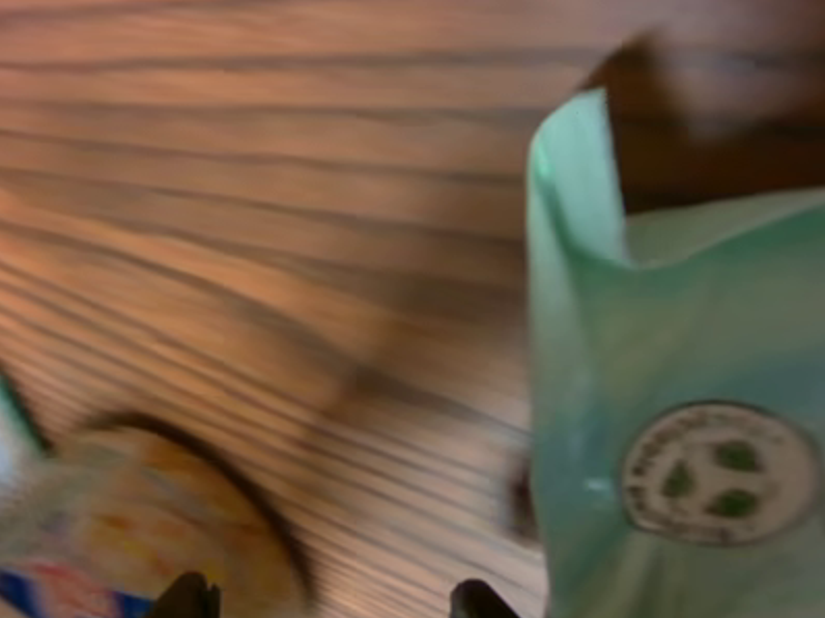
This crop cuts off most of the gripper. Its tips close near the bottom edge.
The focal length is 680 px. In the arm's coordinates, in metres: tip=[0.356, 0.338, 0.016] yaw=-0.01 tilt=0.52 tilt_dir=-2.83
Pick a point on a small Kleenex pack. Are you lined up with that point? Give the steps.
Small Kleenex pack: at (778, 332)
Spot straight below the gripper: (410, 517)
Gap right in the picture ≈ 0.039 m
Gap up in the picture ≈ 0.048 m
Picture right, in the arm's axes = (cos(yaw), sin(yaw)) = (cos(-0.01), sin(-0.01)) = (1.000, -0.010)
Picture up, in the arm's axes = (-sin(yaw), cos(yaw)) = (0.010, 1.000)
Move = gap right × picture right + gap up × picture up = 0.039 × (1.000, -0.010) + 0.048 × (0.010, 1.000) = (0.039, 0.048) m
Target = tip + move = (0.356, 0.338) + (0.039, 0.048) = (0.395, 0.386) m
Distance to move = √(0.039² + 0.048²) = 0.062 m
Lined up (within 0.02 m)? 0.062 ≥ 0.02, so no
